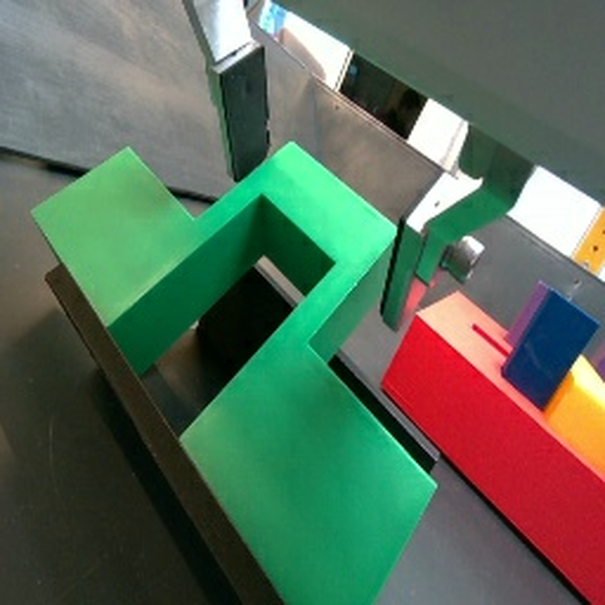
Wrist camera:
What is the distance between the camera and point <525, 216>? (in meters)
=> 0.786 m or so.
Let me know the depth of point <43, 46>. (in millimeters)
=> Depth: 250 mm.
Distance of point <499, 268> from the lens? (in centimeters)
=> Depth: 50.3 cm.
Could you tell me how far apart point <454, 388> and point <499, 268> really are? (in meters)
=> They're about 0.318 m apart.
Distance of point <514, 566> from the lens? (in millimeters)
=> Estimated at 208 mm.
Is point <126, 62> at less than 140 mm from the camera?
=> No
